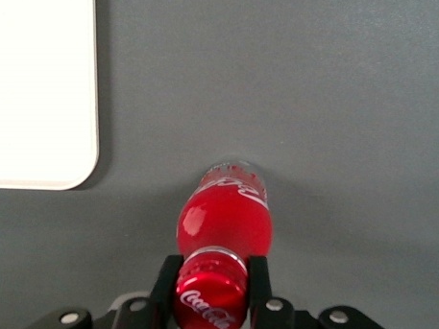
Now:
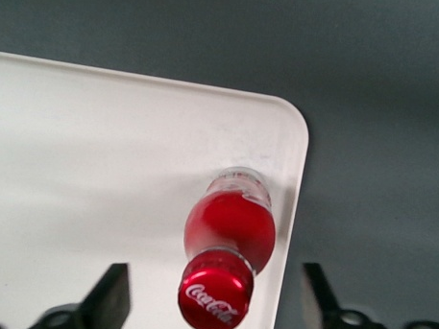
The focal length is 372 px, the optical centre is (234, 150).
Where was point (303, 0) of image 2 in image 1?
out of view
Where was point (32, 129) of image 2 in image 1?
out of view
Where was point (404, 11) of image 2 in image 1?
out of view
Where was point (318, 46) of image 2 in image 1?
out of view
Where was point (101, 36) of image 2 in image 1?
out of view
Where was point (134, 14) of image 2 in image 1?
out of view
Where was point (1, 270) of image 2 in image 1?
out of view
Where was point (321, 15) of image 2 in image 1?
out of view
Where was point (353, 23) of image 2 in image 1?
out of view
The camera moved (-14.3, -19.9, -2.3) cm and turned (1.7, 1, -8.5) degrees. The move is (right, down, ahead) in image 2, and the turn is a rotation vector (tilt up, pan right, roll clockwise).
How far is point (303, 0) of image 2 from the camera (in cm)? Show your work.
In image 1: out of view, so can't triangulate
Depth by eye ≈ 30.2 cm
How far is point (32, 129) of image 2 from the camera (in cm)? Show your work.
In image 1: out of view, so can't triangulate
Depth by eye ≈ 32.0 cm
